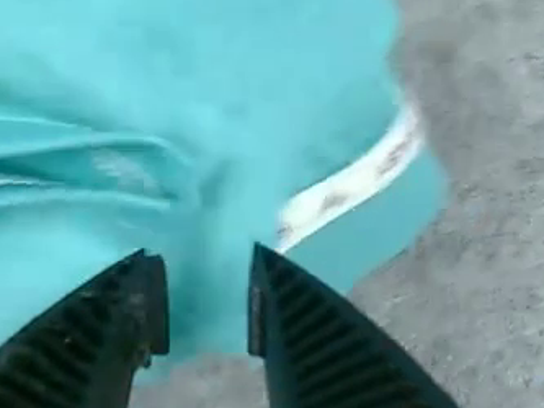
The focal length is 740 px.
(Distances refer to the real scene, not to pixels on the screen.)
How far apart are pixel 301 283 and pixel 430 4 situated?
0.272 feet

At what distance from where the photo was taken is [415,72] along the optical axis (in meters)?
0.180

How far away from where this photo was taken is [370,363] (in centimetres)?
10.4

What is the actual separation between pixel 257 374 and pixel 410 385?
0.353 feet

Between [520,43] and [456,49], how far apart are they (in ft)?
0.059

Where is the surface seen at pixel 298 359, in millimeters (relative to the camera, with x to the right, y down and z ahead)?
(4, 22, 106)

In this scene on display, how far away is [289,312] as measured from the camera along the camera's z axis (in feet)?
0.383

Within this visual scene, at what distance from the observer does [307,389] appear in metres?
0.099

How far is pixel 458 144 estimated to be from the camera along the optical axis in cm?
19.3

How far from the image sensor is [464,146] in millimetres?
194

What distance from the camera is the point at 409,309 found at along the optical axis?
21.2 cm

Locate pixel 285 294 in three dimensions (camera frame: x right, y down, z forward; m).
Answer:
(0.002, 0.015, 0.122)

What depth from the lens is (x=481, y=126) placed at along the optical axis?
0.635 feet

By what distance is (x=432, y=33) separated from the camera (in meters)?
0.177

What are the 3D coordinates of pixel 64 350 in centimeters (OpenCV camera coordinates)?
(-2.9, 2.1, 10.4)

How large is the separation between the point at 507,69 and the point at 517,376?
0.104 metres
